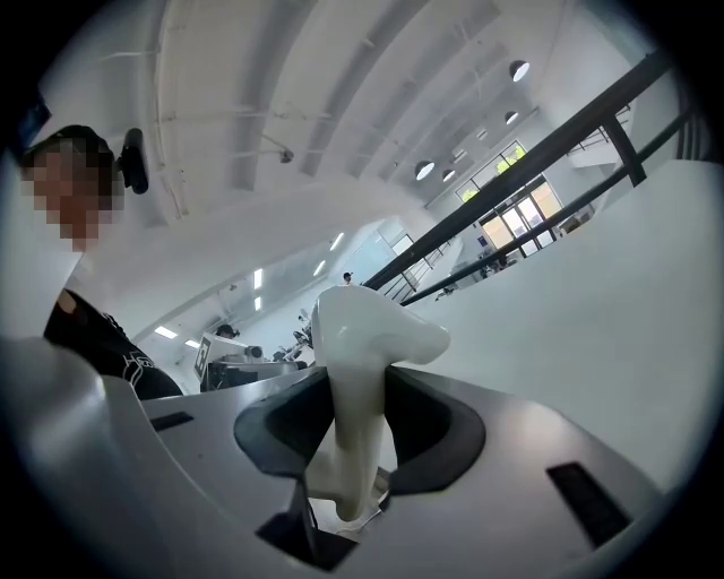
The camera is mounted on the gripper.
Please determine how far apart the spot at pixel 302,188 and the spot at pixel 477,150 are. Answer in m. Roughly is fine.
around 6.0 meters
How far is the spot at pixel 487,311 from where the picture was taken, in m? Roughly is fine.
around 0.4 meters
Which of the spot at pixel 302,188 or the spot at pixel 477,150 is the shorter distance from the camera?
the spot at pixel 302,188
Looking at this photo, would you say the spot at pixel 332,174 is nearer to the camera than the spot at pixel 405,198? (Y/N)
Y
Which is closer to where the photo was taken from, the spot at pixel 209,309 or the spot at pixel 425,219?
the spot at pixel 209,309
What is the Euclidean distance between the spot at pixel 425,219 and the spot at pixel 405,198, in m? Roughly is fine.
around 1.2 meters
